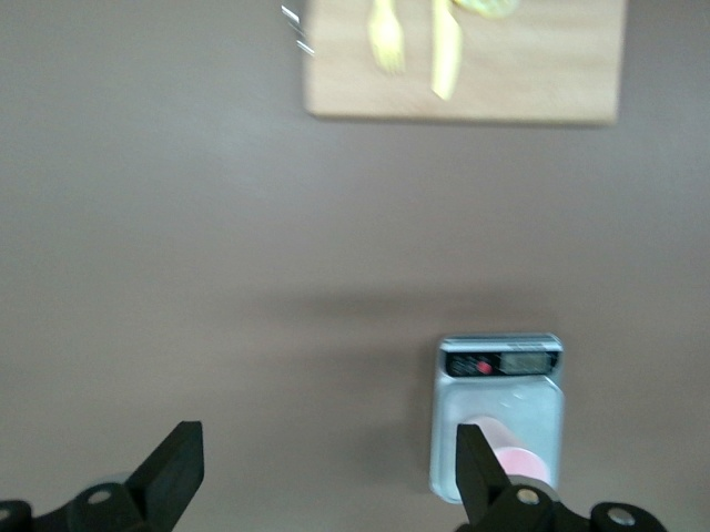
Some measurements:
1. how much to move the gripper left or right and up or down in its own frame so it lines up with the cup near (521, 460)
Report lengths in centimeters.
right 17.4 centimeters, down 15.1 centimeters
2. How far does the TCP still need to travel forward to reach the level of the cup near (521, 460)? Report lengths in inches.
9.9 inches
